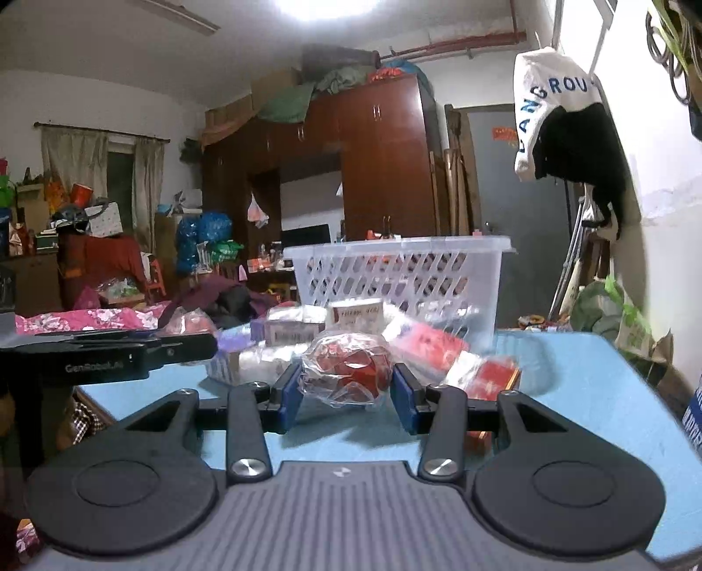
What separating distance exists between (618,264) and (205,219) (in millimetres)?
3422

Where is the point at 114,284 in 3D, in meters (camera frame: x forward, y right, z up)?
(2.465, -2.166, 0.084)

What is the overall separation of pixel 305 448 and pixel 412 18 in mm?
3554

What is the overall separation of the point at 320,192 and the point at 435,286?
321.3 centimetres

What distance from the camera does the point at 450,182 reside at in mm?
2606

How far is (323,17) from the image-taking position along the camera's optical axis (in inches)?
91.95

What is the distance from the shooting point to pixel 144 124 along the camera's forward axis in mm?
3074

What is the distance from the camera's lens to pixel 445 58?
253.2 cm

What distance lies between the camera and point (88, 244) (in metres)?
2.27

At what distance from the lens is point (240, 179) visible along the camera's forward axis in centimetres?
323.5

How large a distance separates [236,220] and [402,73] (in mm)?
2235

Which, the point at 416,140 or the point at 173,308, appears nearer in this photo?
the point at 173,308

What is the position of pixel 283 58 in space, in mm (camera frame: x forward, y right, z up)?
(2946, -731, 2653)

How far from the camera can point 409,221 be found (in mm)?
2472

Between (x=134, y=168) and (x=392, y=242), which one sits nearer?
(x=392, y=242)

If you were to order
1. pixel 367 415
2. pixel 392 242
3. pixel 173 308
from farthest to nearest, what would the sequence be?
pixel 173 308, pixel 392 242, pixel 367 415

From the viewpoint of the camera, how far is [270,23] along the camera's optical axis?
2.35 metres

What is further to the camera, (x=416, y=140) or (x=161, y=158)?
(x=161, y=158)

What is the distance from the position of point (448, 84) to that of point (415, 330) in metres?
3.24

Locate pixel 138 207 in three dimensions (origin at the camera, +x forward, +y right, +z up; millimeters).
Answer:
(3173, -2457, 1012)

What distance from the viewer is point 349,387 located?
0.405 feet

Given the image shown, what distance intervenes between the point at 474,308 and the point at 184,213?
377.4 cm

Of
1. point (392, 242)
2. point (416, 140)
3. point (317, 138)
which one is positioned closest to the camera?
point (392, 242)
